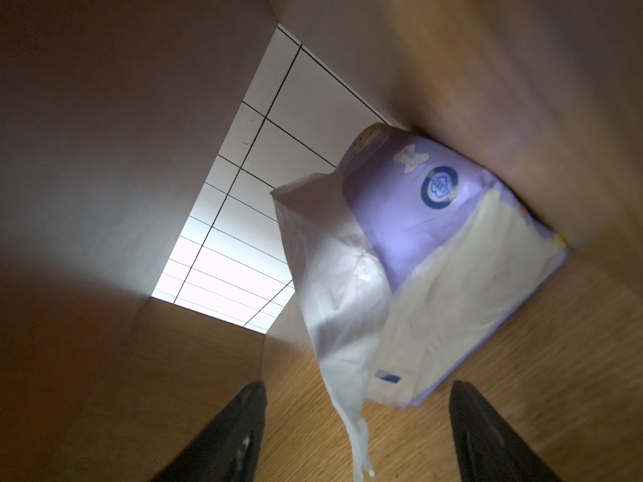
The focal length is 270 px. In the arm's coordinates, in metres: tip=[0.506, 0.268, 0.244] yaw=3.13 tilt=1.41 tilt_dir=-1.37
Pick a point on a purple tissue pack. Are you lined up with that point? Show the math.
Purple tissue pack: pixel (421, 233)
Where the gripper would land if lowered vertically: (467, 430)
Offset right in the image: about 0.036 m, after correcting for the viewing angle (in raw pixels, the point is left of the landing spot)
Offset up in the image: about 0.050 m
Image right, in the arm's axes = (cos(yaw), sin(yaw)) = (cos(3.13), sin(3.13)) = (-1.000, 0.012)
Image up, in the arm's axes = (-sin(yaw), cos(yaw)) = (-0.012, -1.000)
Move = offset right * image right + offset up * image up = 0.036 * (-1.000, 0.012) + 0.050 * (-0.012, -1.000) = (-0.037, -0.050) m
Target = tip + move = (0.506, 0.268) + (-0.037, -0.050) = (0.469, 0.218) m
Length of the move = sqrt((-0.037)^2 + (-0.050)^2) = 0.062 m
Lined up (within 0.02 m)? 0.062 >= 0.02, so no
